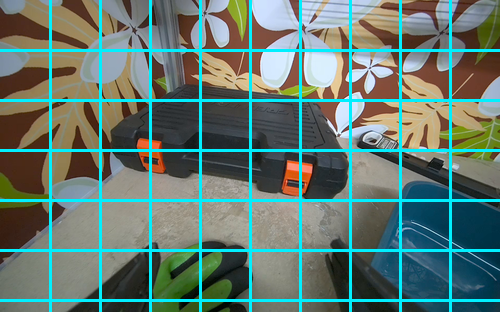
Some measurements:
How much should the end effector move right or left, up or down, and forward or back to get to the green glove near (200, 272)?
left: 0.046m, down: 0.084m and forward: 0.039m
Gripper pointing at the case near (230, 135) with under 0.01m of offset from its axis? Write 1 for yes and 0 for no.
0
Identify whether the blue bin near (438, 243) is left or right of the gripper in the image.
right
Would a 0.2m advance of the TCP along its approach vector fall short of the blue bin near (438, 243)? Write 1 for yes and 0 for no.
0
